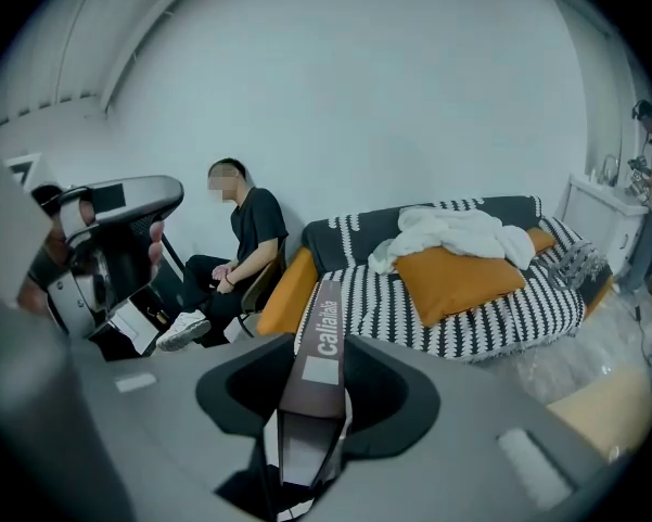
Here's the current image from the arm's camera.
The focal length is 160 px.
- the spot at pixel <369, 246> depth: 0.86 m
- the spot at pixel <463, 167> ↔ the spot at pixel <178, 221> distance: 2.17 m
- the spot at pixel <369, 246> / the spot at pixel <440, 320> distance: 0.49 m
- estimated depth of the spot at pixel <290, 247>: 1.10 m
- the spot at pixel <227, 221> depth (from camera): 1.08 m
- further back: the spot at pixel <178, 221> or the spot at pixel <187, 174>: the spot at pixel <178, 221>
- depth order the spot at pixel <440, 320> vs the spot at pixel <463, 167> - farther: the spot at pixel <463, 167>
